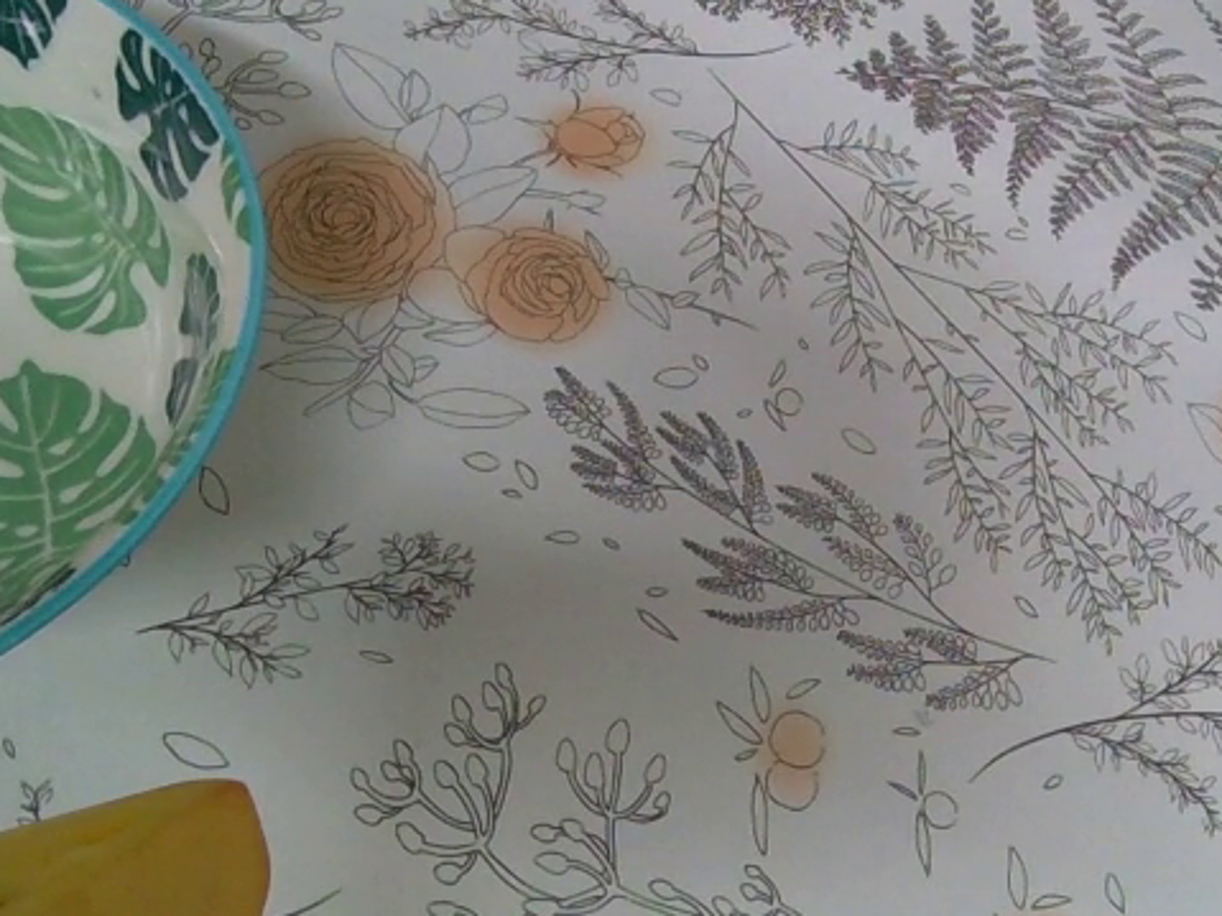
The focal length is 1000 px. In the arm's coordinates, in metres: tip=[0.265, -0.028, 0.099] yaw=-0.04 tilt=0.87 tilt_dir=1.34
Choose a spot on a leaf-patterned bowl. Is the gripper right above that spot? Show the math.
Leaf-patterned bowl: pixel (42, 279)
Going straight down, the gripper lands at: (646, 845)
Error right in the picture ≈ -0.112 m
Error up in the picture ≈ 0.094 m
Picture right, in the arm's axes = (cos(yaw), sin(yaw)) = (cos(-0.04), sin(-0.04)) = (0.999, -0.040)
Picture up, in the arm's axes = (-sin(yaw), cos(yaw)) = (0.040, 0.999)
Move = error right × picture right + error up × picture up = -0.112 × (0.999, -0.040) + 0.094 × (0.040, 0.999) = (-0.108, 0.098) m
New position = tip + move = (0.265, -0.028) + (-0.108, 0.098) = (0.157, 0.070) m
Length of the move = √((-0.108)² + 0.098²) = 0.146 m
Lined up (within 0.02 m)? 0.146 ≥ 0.02, so no
